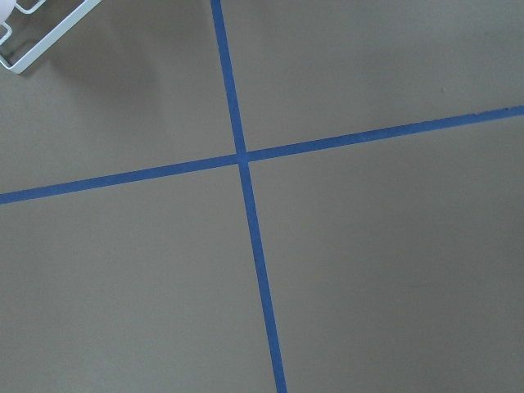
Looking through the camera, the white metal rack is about 0.371 m away.
